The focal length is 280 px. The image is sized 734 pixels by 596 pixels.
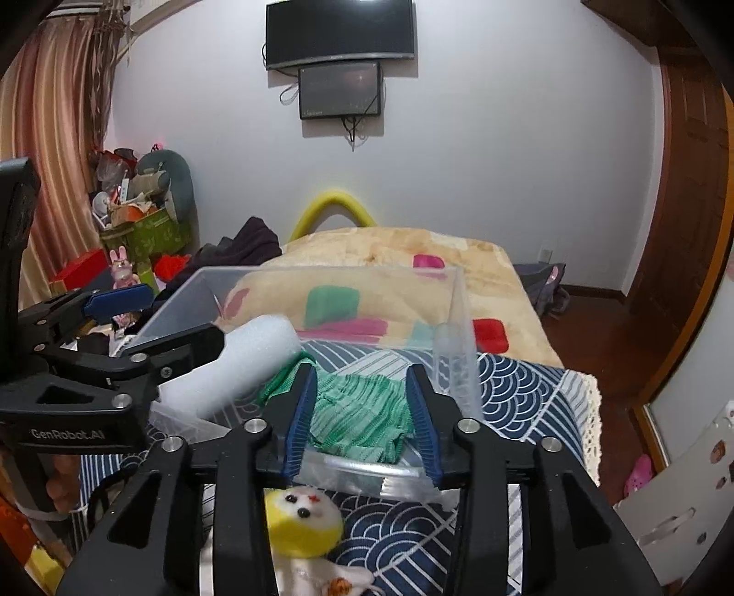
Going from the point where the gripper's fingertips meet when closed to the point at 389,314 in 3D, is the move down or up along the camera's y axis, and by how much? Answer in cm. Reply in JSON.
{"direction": "up", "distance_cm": 2.8}

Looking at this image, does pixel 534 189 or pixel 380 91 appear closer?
pixel 380 91

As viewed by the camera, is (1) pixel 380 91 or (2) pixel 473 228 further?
(2) pixel 473 228

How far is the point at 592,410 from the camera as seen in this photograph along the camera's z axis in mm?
191

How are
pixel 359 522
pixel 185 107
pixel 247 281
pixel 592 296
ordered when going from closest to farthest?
pixel 359 522 < pixel 247 281 < pixel 185 107 < pixel 592 296

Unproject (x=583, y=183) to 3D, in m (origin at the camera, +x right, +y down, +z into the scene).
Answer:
(1.277, -0.698, 1.131)

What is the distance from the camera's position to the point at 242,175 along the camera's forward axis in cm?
137.5

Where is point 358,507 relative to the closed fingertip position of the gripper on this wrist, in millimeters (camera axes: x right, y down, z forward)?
(-2, 90, 16)

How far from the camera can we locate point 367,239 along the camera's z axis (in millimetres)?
754

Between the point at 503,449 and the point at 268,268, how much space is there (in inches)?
9.07

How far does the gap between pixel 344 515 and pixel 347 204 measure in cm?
143.1

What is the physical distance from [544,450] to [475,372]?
0.071 m

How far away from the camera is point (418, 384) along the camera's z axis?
10.2 centimetres

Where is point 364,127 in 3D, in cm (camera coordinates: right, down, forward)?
(2.6, -86.4, 118.9)

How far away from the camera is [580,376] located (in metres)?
0.215

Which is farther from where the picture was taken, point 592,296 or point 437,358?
point 592,296

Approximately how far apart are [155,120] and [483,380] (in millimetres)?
2073

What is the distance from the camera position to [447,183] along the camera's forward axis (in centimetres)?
130.4

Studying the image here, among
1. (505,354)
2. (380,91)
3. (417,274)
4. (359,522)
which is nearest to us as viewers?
(359,522)

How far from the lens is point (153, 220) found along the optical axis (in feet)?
3.951

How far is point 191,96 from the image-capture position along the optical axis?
1081 millimetres

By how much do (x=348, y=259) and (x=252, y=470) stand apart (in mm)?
611

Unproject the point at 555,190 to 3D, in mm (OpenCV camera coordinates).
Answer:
(1084, -633, 1205)

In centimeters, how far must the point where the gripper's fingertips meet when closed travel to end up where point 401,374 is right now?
10.2

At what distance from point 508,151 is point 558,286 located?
0.777m

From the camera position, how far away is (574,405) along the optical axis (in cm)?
18.6

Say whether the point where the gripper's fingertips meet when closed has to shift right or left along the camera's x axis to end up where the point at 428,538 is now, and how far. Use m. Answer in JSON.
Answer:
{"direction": "right", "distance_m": 0.040}
